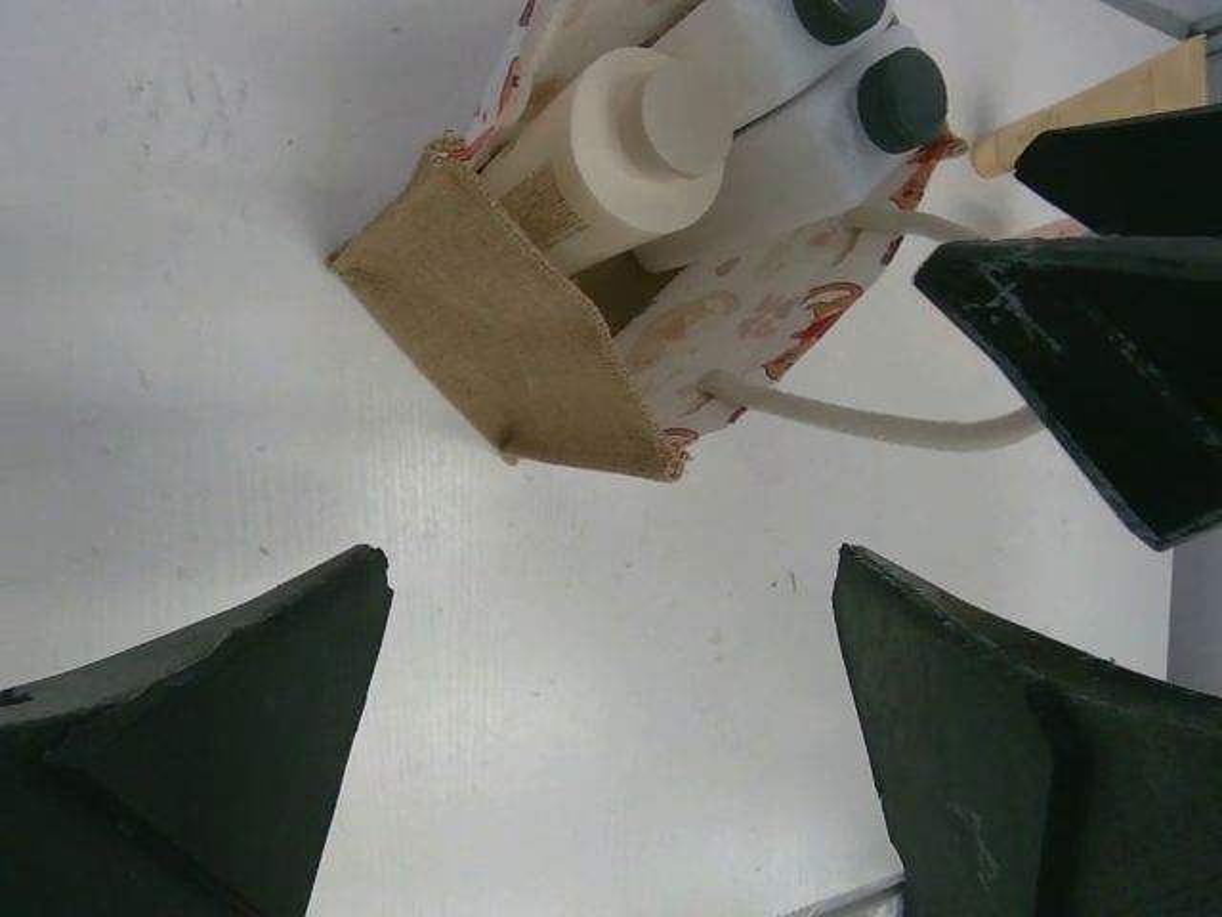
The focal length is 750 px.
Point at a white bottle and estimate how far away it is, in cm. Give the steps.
Position in the image: (617, 167)
Edge pixels: (561, 96), (685, 226)
Size in pixels = √((685 - 561)² + (226 - 96)²) = 180 px
Actual size ≈ 6.5 cm
Depth = focal length · actual size / size in pixels = 750 · 6.5 / 180 = 27.1 cm
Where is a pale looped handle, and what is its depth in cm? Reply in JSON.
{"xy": [1007, 430], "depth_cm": 23.6}
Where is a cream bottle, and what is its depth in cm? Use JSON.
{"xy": [770, 48], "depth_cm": 26.5}
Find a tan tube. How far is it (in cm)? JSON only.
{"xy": [1165, 85], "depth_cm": 45.4}
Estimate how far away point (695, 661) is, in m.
0.46
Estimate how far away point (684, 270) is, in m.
0.42
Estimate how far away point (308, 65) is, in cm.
34.1
